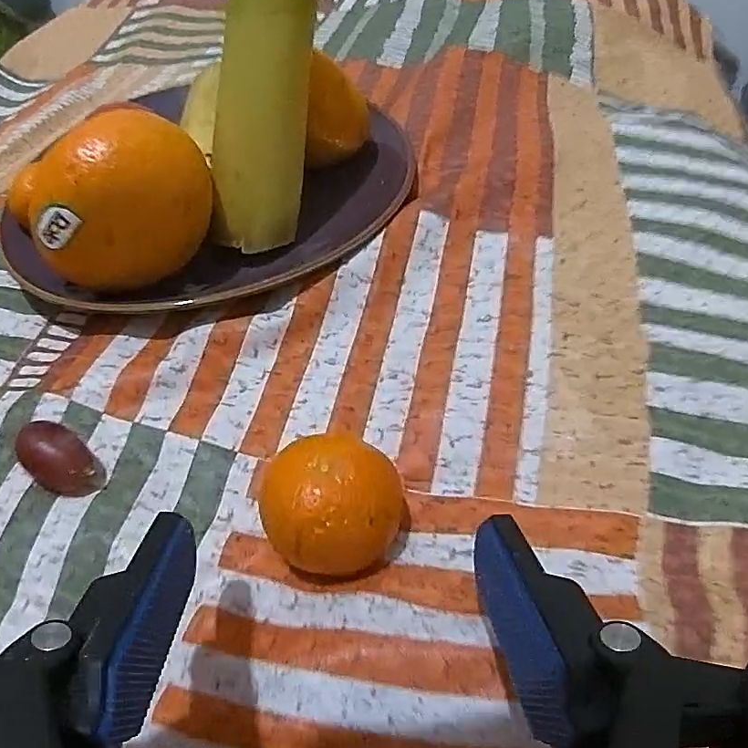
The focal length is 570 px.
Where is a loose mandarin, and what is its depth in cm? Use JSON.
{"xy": [332, 503], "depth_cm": 13.2}
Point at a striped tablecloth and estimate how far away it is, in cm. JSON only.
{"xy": [531, 296], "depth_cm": 19.0}
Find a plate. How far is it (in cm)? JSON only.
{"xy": [348, 214], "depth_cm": 21.4}
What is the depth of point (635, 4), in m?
0.341
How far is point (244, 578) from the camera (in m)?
0.146
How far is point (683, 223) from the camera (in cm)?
20.3
